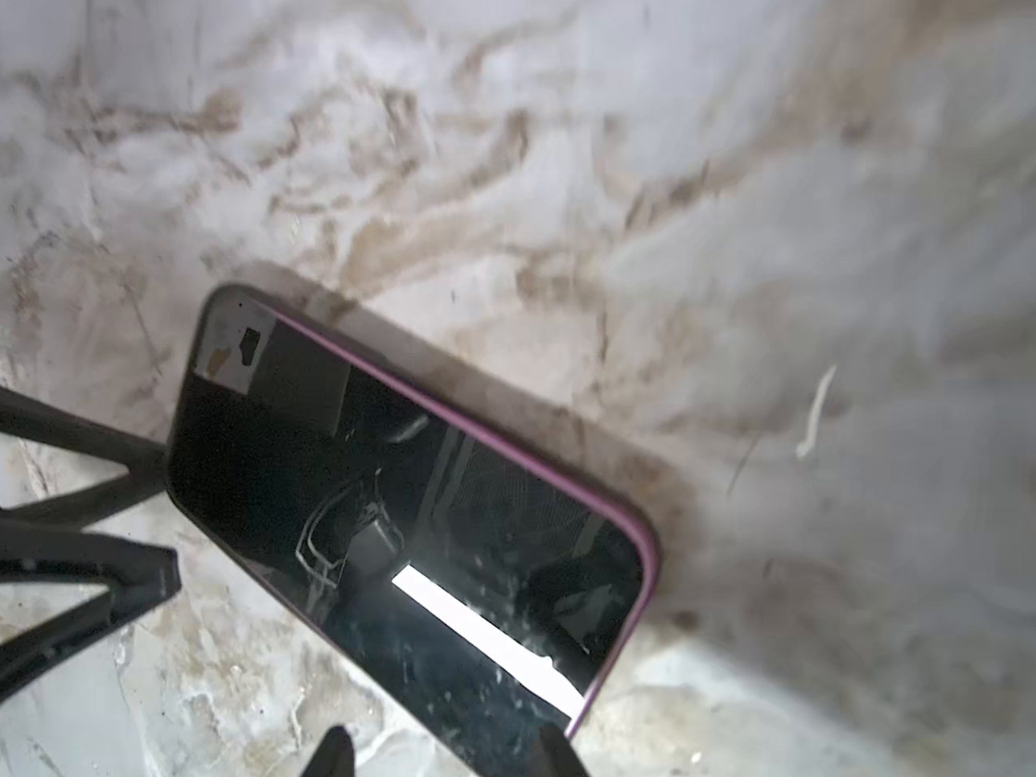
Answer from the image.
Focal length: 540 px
Prompt: Quick check: the phone at column 466, row 567 wider than 2 inches? Format: JSON
Response: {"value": true}

Prompt: Find the depth of the phone at column 466, row 567. (in inches) Format: JSON
Response: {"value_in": 5}

